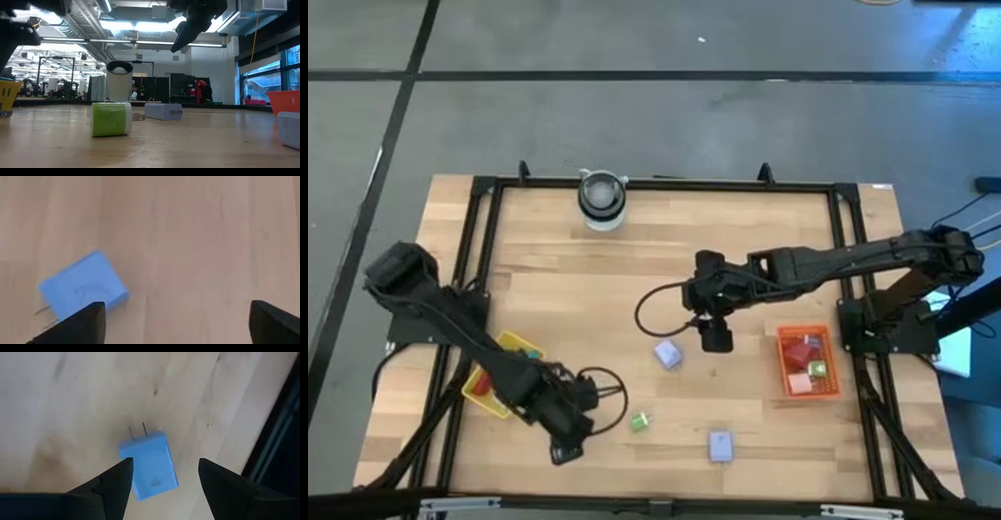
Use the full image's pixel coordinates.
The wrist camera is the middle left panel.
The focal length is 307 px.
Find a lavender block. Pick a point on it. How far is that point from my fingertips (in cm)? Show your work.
Where the fingertips would meet: at (182, 315), depth ≈ 10.9 cm
Lavender block: at (83, 291), depth ≈ 23.2 cm
Ahead = object depth - fingertip depth = 23.2 - 10.9 = 12.3 cm
Right of the fingertips ≈ -6.3 cm
Down from the fingertips ≈ 0.3 cm
Straight-line distance = √(ahead² + right² + down²) = √(12.3² + (-6.3)² + 0.3²) = 13.8 cm
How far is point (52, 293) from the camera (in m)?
0.23
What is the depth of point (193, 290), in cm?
26.6
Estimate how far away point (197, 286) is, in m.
0.27
